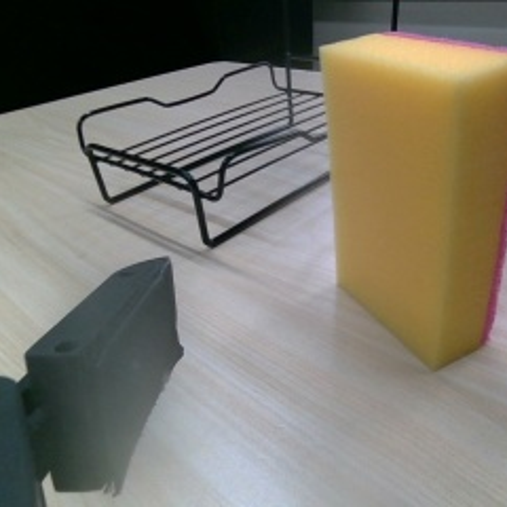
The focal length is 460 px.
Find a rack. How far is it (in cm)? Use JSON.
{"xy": [199, 155], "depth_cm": 38.7}
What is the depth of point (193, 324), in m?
0.207
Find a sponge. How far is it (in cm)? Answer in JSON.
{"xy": [427, 96], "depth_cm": 12.7}
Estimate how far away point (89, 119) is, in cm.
50.5
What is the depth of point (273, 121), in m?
0.452
